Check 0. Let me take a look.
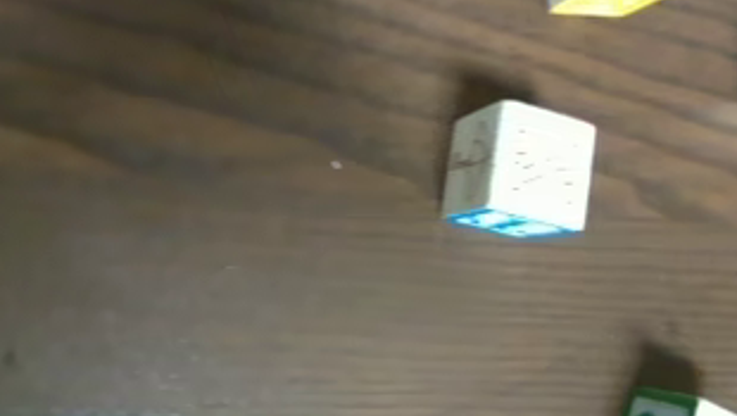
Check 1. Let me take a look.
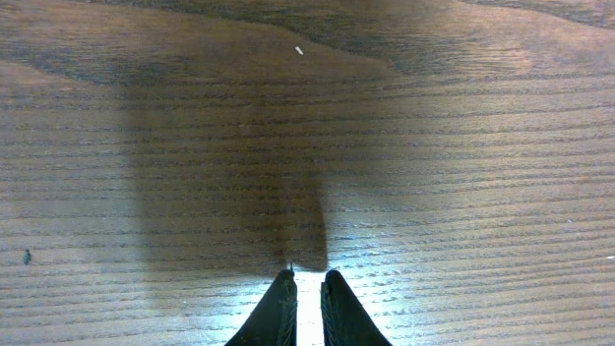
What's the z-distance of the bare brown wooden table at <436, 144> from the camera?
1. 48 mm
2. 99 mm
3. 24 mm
2.
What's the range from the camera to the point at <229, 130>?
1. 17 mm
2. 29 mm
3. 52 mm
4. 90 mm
4.
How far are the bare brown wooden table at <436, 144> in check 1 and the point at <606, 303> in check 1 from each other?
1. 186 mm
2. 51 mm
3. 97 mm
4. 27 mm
3.
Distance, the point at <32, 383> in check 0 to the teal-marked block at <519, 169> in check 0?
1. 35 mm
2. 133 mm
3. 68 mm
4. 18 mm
2.
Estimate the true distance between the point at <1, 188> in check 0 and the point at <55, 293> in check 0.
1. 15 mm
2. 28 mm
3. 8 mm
2.
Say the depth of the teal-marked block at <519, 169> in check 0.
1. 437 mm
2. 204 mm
2.
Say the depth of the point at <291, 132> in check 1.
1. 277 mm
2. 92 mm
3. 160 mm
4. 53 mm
2.
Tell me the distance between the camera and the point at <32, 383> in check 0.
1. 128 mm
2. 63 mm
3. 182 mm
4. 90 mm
3.
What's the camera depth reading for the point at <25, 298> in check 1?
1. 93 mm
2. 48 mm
1.
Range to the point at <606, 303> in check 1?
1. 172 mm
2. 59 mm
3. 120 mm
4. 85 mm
3.
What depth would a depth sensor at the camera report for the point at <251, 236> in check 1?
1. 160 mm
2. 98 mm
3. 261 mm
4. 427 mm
2.
